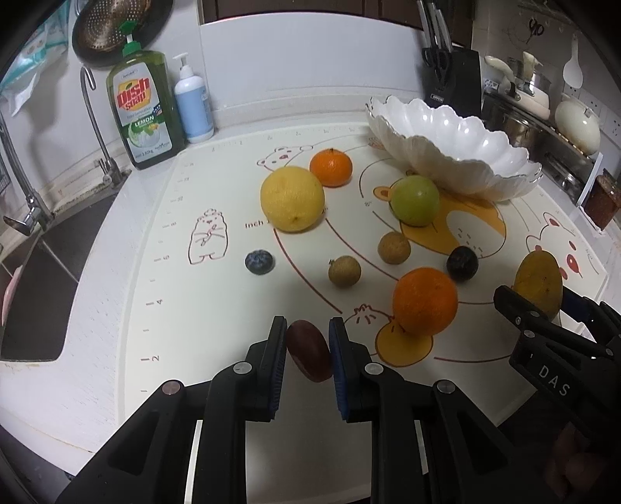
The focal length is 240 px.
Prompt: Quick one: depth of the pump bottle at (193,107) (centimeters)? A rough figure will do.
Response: 32

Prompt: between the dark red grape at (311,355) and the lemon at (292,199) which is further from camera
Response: lemon

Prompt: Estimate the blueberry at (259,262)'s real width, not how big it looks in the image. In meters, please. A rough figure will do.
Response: 0.02

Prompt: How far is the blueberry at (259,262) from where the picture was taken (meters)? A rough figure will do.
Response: 0.18

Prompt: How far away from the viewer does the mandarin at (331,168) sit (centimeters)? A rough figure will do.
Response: 23

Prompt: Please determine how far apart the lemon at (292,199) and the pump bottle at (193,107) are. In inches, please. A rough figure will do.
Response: 13

